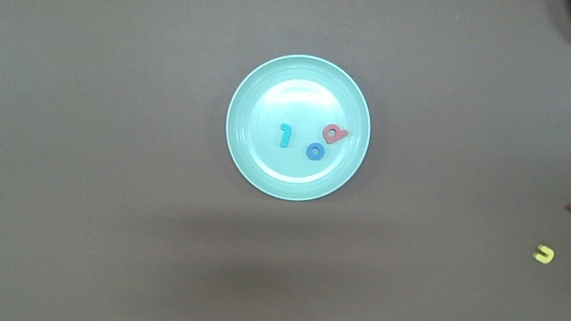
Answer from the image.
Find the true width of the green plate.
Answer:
Side to side, the width of the green plate is about 19.9 cm.
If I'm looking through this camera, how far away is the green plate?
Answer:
The depth of the green plate is 55.2 cm.
